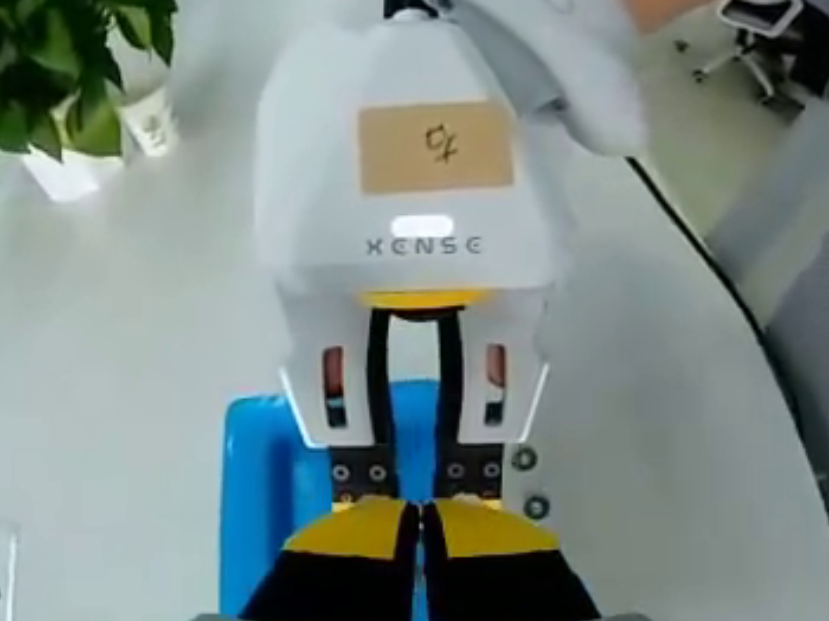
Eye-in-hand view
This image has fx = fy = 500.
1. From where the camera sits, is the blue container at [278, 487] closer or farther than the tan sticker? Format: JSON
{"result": "farther"}
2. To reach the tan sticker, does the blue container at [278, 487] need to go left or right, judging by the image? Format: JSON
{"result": "right"}
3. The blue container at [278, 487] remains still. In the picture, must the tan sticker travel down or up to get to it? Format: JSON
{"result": "down"}
